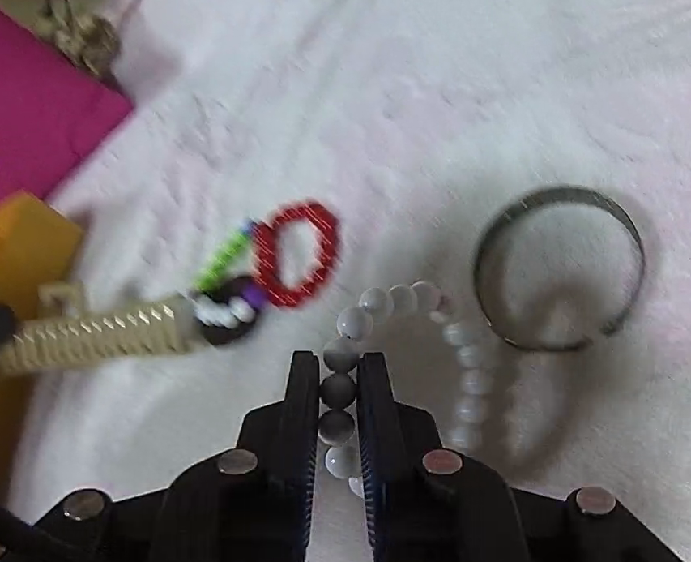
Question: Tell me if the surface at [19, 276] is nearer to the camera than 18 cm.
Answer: No

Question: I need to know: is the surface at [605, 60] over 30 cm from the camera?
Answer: No

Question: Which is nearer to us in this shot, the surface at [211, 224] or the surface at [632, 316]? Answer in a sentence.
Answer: The surface at [632, 316] is the nearer one.

